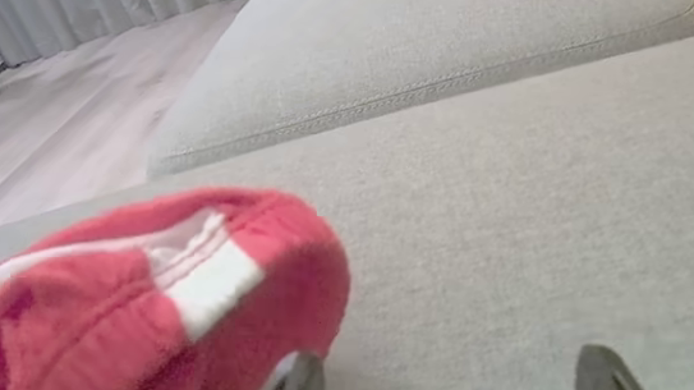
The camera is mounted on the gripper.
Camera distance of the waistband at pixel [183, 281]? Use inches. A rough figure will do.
The camera is 5 in from the waistband at pixel [183, 281].
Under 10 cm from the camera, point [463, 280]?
no
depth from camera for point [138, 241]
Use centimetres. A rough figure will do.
Roughly 15 cm from the viewpoint.
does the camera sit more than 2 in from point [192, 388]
yes
